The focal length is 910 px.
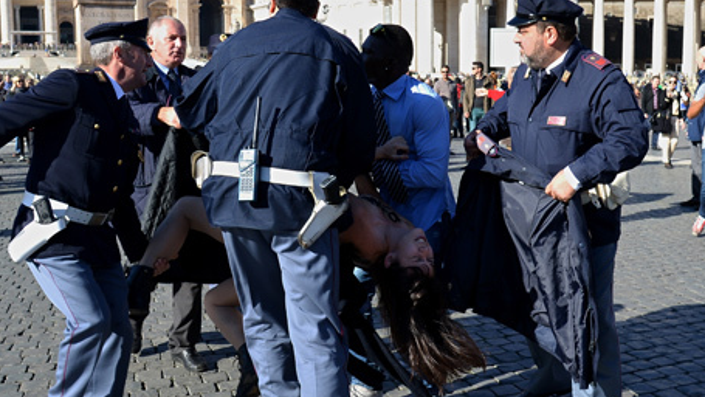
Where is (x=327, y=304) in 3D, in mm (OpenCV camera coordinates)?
(-87, 374, 3193)

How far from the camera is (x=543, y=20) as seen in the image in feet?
12.7

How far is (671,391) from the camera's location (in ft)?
14.7

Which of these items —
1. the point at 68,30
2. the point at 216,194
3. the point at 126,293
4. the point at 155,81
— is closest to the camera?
the point at 216,194

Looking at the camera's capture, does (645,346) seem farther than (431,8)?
No

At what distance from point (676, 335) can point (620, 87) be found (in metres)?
2.37

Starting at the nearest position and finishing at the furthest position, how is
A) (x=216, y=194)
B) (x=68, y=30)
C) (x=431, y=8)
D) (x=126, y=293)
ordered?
(x=216, y=194) → (x=126, y=293) → (x=431, y=8) → (x=68, y=30)

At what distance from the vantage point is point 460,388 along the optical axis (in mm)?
4660

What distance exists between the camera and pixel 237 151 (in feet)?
10.4

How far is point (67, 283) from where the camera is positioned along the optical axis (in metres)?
3.63

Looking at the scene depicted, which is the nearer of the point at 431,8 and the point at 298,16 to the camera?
the point at 298,16

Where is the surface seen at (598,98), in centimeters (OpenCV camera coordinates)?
(102, -41, 376)

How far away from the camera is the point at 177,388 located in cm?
473

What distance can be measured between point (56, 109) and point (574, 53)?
2151 mm

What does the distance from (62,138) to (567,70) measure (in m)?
2.11

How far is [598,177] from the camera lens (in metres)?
3.61

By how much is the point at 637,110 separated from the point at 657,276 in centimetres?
389

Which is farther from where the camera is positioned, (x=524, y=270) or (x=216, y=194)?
(x=524, y=270)

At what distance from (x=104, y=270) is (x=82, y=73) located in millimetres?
815

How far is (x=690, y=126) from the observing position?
1089 cm

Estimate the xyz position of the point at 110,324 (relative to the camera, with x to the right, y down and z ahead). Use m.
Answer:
(-1.00, 0.52, 3.79)

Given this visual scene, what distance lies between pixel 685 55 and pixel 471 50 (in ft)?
42.1

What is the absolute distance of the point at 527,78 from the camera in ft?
13.4
